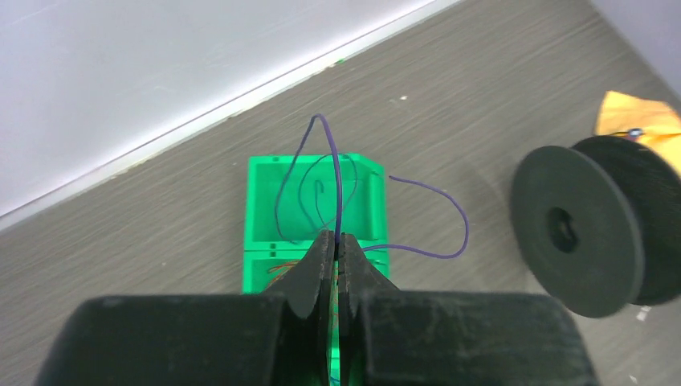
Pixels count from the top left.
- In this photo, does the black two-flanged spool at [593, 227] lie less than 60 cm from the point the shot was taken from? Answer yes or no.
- yes
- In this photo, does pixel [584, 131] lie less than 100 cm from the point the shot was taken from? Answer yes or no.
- yes
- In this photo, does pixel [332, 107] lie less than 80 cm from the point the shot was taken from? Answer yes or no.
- yes
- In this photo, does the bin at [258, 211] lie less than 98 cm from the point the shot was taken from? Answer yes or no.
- yes
